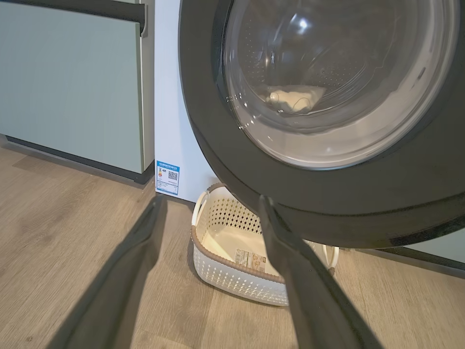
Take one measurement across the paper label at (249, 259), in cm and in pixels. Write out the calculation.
Real size ~ 7.5 cm
Edge pixels: (235, 255), (265, 264)
Size in the image = sqrt((265 - 235)**2 + (264 - 255)**2) = 31 px
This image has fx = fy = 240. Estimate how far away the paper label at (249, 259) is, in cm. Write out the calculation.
Distance from the camera = focal length * real size / size in the image = 240 * 7.5 / 31 = 58.1 cm
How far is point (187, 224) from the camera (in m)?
0.65
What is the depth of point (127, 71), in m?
0.49
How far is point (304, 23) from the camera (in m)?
0.38
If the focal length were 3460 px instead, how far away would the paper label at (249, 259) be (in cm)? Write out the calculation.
Distance from the camera = focal length * real size / size in the image = 3460 * 7.5 / 31 = 837.1 cm
